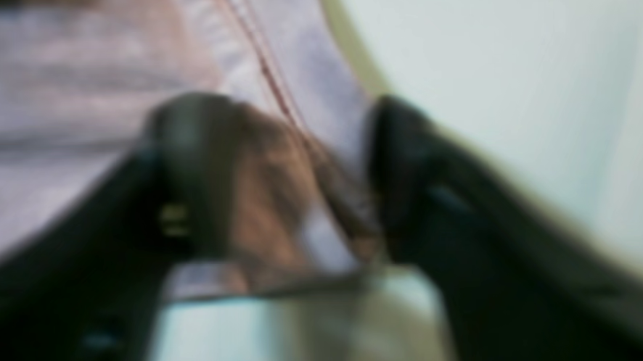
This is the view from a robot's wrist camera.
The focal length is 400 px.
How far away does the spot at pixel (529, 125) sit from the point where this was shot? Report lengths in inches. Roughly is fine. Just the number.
5
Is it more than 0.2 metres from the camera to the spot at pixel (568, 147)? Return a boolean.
false
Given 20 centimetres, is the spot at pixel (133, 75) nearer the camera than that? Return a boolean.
true
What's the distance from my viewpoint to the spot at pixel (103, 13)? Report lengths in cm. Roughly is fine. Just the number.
10
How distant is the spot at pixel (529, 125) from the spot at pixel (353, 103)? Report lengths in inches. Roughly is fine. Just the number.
2
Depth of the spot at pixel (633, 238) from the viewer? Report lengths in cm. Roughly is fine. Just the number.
12
